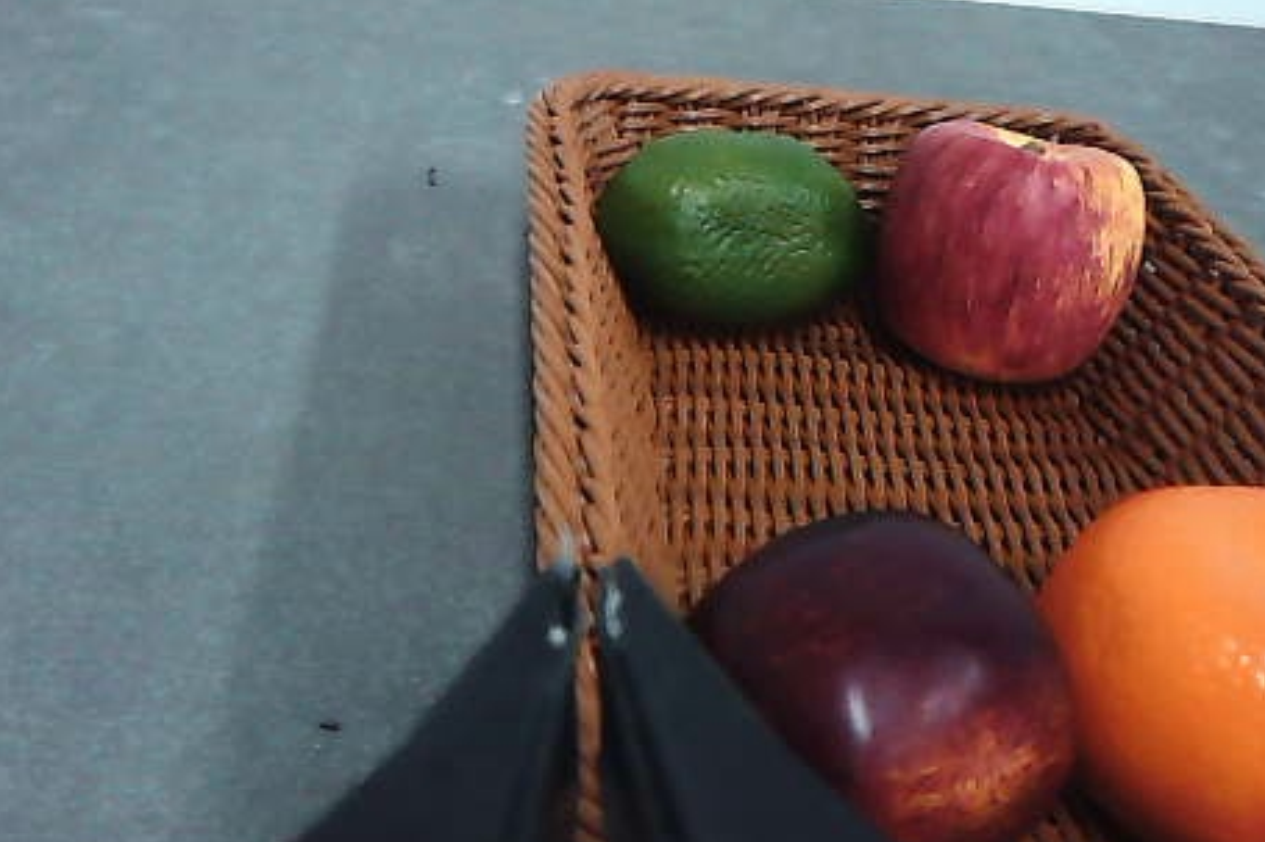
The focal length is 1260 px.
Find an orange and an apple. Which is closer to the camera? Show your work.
Orange: pixel (1252, 634), depth ≈ 21.3 cm
Apple: pixel (1013, 232), depth ≈ 33.4 cm
Depths: 21.3 < 33.4
Closer: orange
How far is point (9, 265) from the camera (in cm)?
38.7
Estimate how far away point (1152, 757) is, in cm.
21.4
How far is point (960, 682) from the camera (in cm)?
19.8
